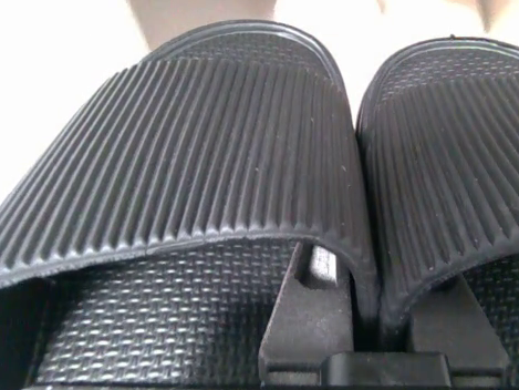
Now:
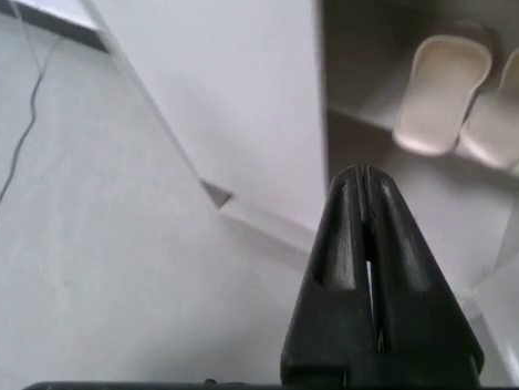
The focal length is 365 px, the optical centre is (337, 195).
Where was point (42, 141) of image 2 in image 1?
out of view
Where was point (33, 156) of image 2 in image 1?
out of view
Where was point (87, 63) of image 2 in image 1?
out of view
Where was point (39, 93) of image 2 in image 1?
out of view
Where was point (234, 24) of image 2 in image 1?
out of view
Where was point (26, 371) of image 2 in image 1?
out of view
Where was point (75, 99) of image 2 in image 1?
out of view
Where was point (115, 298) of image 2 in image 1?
out of view
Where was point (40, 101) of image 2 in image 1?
out of view
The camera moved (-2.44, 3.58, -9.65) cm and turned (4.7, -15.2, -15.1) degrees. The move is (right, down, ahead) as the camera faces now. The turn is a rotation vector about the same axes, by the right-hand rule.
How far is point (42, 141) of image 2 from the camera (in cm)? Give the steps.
Same point in image 1: out of view, so can't triangulate
Estimated depth ≈ 97.9 cm
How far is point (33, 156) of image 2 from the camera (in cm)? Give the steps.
Same point in image 1: out of view, so can't triangulate
Estimated depth ≈ 95.7 cm
